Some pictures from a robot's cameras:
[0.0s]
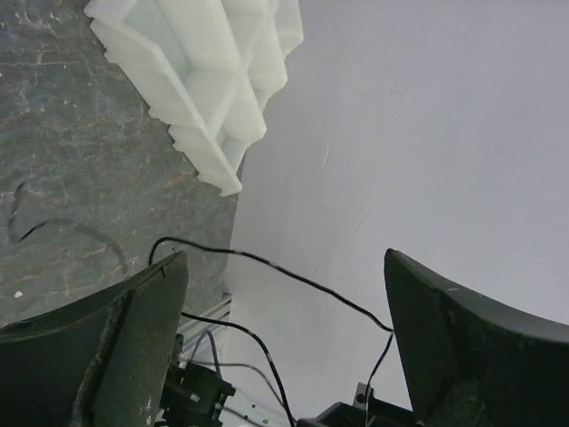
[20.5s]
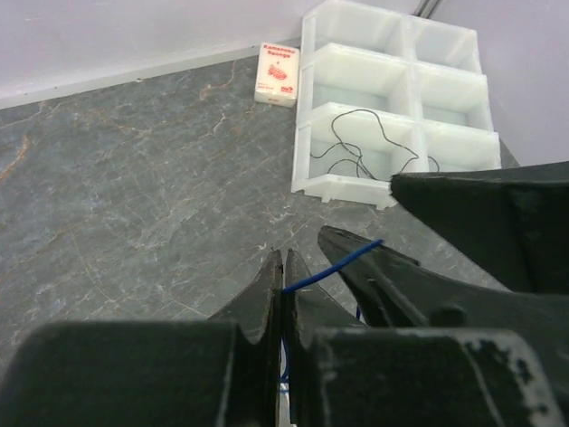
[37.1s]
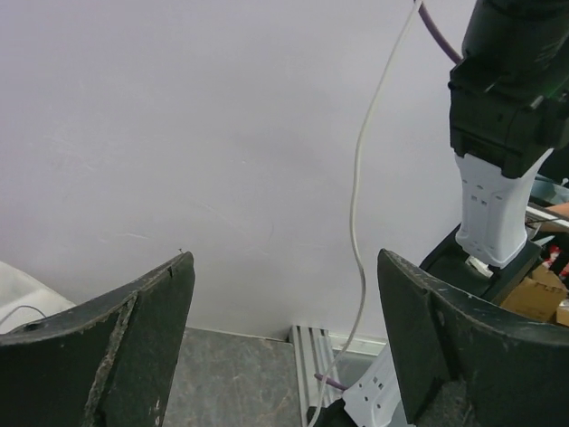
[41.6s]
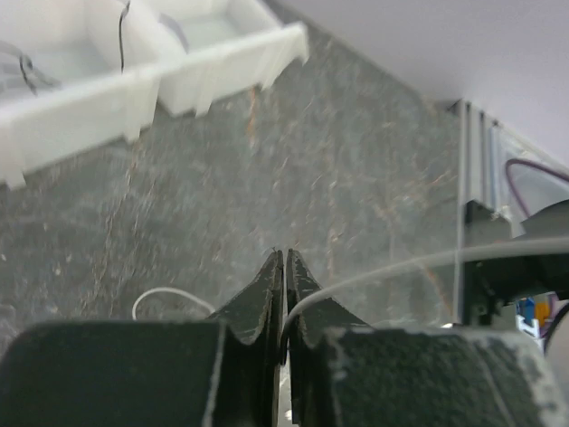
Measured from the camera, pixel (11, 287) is 8.9 in away.
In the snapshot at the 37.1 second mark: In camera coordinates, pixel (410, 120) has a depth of 24.9 in.
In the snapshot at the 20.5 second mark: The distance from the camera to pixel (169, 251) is 18.8 in.
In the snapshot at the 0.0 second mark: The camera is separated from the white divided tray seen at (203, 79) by 19.8 in.
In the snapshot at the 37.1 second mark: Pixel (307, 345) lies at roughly 31.1 in from the camera.
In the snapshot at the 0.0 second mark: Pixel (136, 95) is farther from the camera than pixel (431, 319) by 13.2 in.
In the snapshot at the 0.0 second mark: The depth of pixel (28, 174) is 13.0 in.
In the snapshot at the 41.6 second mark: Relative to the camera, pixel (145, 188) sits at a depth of 11.5 in.
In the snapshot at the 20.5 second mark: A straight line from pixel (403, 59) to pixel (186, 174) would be 15.9 in long.
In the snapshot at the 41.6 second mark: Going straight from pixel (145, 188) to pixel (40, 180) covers 2.9 in.
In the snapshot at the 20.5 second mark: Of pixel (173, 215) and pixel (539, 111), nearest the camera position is pixel (173, 215).
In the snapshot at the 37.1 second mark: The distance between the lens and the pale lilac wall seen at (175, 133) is 24.2 in.
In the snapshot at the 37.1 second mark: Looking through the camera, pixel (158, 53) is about 22.0 in away.
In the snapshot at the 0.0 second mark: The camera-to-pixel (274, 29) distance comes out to 22.8 in.
